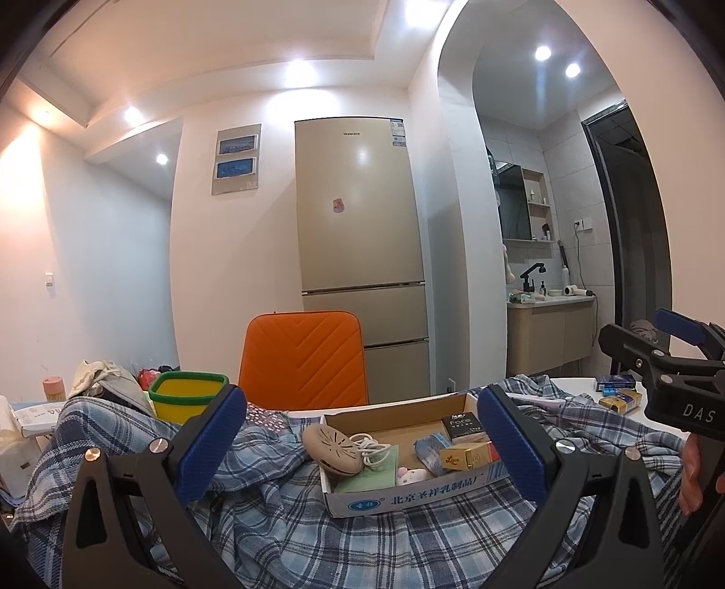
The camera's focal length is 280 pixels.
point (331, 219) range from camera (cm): 111.4
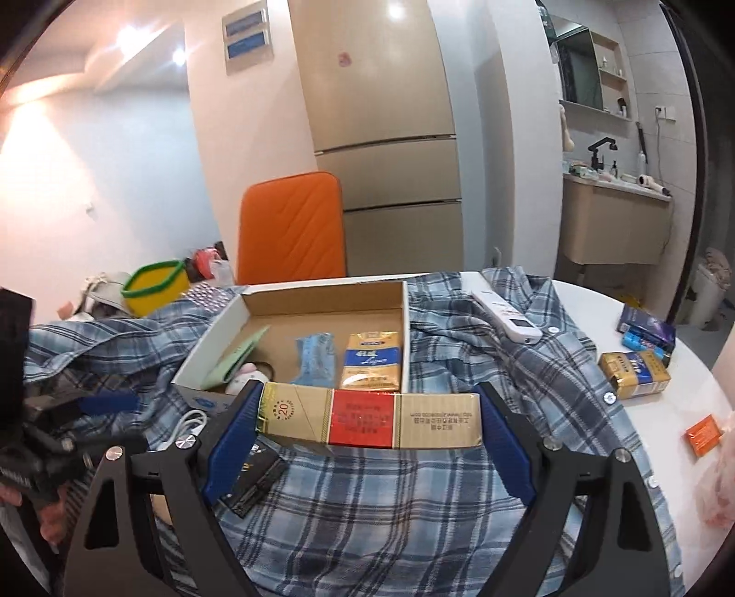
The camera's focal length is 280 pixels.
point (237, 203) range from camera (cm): 157.8
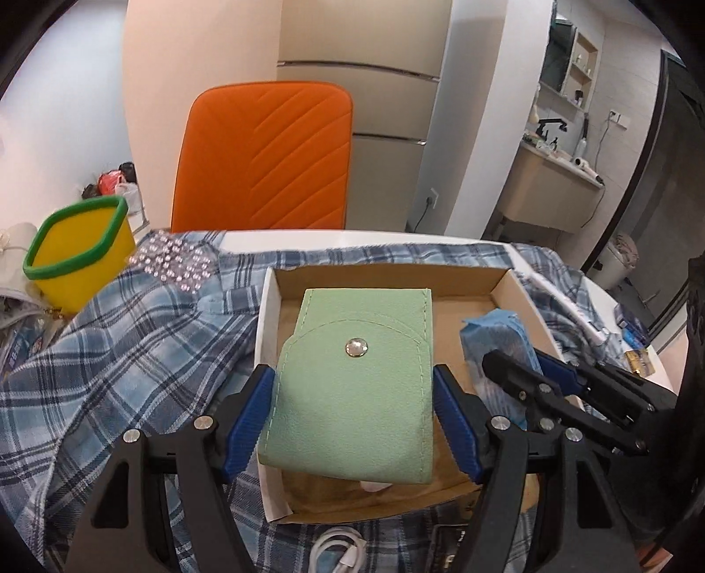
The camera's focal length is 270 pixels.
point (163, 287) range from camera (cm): 20.1
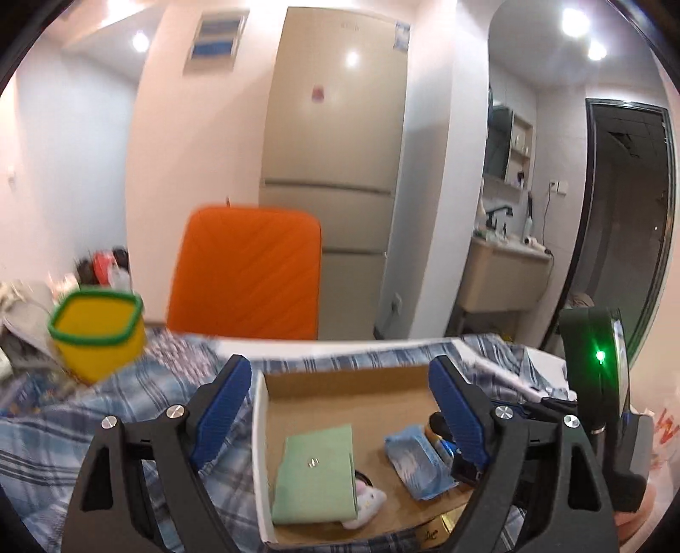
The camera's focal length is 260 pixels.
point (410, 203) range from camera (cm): 135.7
